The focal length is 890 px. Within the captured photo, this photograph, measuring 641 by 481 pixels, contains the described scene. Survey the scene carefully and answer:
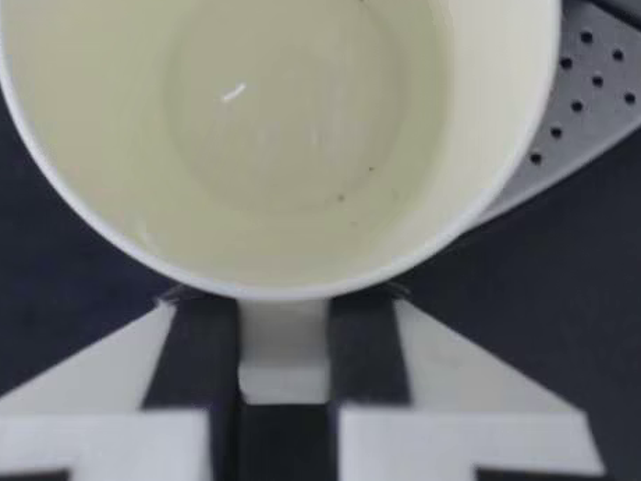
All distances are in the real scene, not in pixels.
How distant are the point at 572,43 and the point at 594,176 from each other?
47mm

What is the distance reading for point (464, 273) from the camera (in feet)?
0.855

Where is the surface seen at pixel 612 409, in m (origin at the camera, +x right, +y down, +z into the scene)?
(0.084, 0.049, 0.259)

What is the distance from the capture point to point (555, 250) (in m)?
0.263

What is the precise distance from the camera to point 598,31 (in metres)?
0.236

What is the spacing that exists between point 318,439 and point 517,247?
3.17 inches

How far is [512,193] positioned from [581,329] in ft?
0.184

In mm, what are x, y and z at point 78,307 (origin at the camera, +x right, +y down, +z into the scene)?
(-70, 19, 253)

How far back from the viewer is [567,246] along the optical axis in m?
0.263

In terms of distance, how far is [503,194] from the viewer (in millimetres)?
230

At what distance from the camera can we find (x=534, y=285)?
0.858 ft

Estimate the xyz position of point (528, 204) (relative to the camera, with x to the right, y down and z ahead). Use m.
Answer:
(0.053, -0.009, 0.232)

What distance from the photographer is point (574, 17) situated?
236 mm

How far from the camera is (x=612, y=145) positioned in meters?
0.232

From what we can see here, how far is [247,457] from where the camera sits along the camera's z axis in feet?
0.823

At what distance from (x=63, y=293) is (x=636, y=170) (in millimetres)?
171

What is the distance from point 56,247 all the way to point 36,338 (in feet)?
0.088

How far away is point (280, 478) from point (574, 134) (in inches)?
4.85
